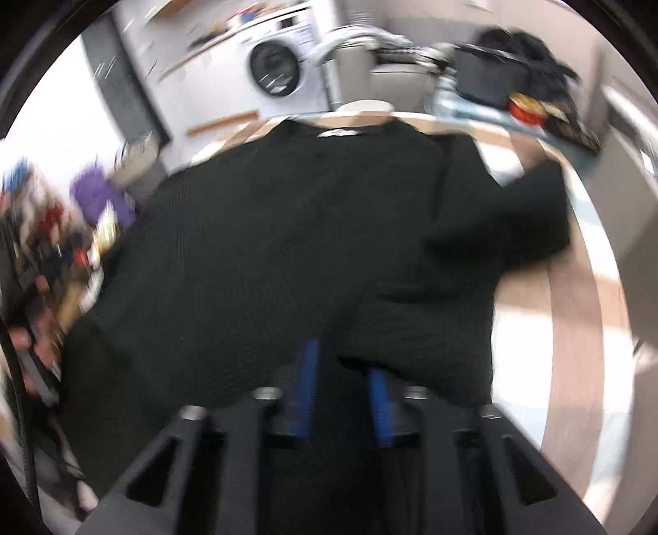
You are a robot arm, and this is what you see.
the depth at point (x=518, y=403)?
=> 10.7 centimeters
